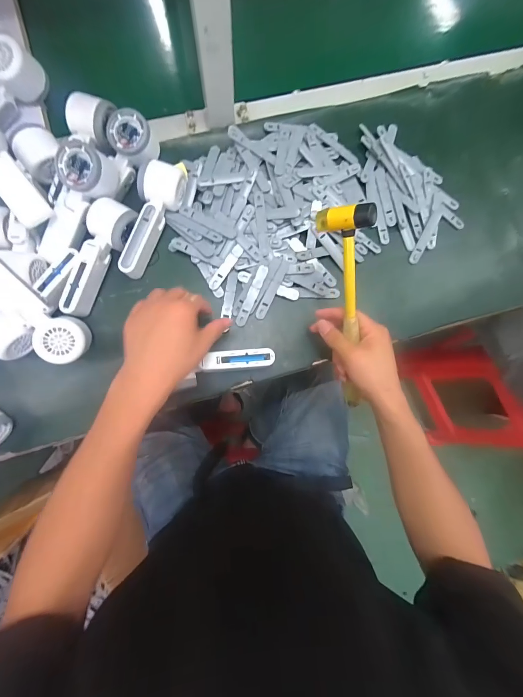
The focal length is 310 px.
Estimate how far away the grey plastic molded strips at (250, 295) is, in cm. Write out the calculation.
Edge pixels: (265, 265), (239, 326)
Actual size: about 9.9 cm
Size in pixels = sqrt((265 - 239)^2 + (326 - 265)^2) = 66 px
Distance from the camera = focal length * actual size / size in pixels = 310 * 9.9 / 66 = 46.5 cm
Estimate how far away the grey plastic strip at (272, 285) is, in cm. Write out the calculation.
Edge pixels: (287, 260), (257, 319)
Actual size: about 9.9 cm
Size in pixels = sqrt((287 - 257)^2 + (319 - 260)^2) = 66 px
Distance from the camera = focal length * actual size / size in pixels = 310 * 9.9 / 66 = 46.5 cm
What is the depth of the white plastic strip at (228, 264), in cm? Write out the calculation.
Edge pixels: (240, 245), (210, 289)
Actual size: about 7.9 cm
Size in pixels = sqrt((240 - 210)^2 + (289 - 245)^2) = 53 px
Distance from the camera = focal length * actual size / size in pixels = 310 * 7.9 / 53 = 46.2 cm
